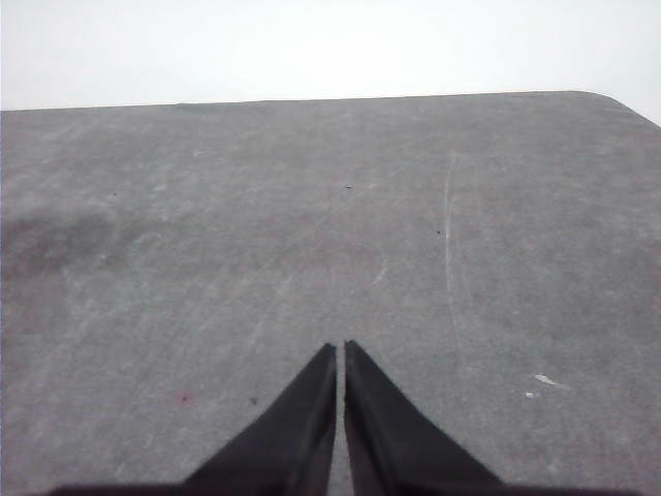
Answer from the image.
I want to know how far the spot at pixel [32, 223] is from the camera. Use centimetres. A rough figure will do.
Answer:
41 cm
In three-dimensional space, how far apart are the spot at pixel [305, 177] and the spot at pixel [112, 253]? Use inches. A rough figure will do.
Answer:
8 in
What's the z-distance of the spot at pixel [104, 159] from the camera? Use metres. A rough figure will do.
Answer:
0.53 m
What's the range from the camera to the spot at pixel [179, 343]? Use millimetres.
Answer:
286 mm
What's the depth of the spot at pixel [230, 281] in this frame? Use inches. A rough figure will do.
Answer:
13 in
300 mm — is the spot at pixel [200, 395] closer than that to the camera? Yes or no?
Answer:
Yes
